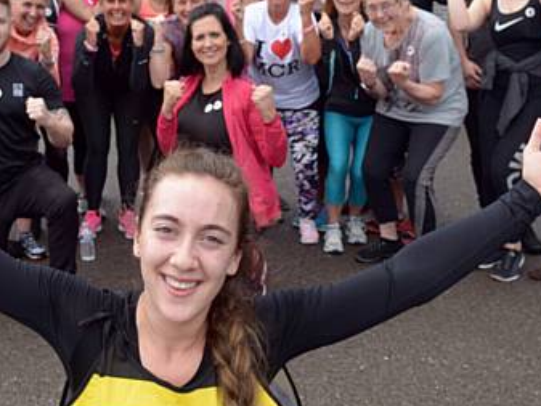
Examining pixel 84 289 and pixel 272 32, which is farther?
pixel 272 32

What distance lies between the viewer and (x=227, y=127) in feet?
16.7

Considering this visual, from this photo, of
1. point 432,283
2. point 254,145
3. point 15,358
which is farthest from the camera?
point 254,145

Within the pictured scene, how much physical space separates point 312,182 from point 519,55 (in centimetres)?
156

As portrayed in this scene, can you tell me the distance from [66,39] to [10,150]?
1521 millimetres

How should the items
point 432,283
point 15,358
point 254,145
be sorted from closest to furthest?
point 432,283
point 15,358
point 254,145

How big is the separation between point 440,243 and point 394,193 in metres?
3.81

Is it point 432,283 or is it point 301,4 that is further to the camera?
point 301,4

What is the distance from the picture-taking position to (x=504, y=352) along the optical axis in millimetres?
4236

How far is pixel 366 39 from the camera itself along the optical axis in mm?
5598

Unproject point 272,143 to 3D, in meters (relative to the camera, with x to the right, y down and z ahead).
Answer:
(0.01, -0.34, 5.10)

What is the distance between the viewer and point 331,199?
5905 millimetres

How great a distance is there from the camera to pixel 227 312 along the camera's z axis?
81.6 inches

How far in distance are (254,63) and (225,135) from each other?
969 millimetres

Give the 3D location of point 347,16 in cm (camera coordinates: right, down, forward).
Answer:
(50, -122, 579)

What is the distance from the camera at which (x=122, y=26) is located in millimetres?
5737

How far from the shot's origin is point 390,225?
18.6 feet

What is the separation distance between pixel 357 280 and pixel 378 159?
348 cm

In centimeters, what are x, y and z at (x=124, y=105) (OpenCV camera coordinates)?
(-100, -67, 594)

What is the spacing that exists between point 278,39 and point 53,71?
4.84 feet

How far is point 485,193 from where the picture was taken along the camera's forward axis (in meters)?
5.73

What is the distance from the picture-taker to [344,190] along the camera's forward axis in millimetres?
5882

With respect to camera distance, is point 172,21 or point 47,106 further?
point 172,21
